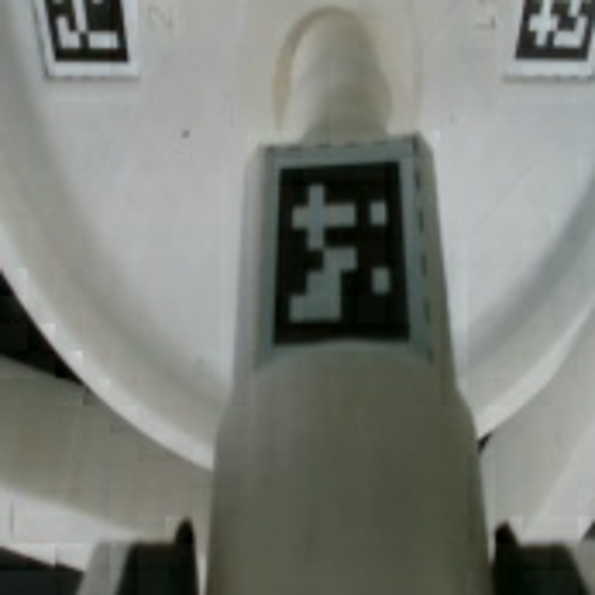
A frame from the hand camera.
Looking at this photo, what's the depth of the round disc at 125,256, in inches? Roughly 7.0in from the viewpoint.
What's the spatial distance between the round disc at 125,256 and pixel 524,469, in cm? About 14.3cm, straight-line.
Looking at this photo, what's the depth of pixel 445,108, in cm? It's about 15.6cm away.
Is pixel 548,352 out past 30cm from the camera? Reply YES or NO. NO
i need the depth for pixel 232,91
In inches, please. It's about 6.1in away.
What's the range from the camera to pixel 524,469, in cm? Depth: 19.2cm.
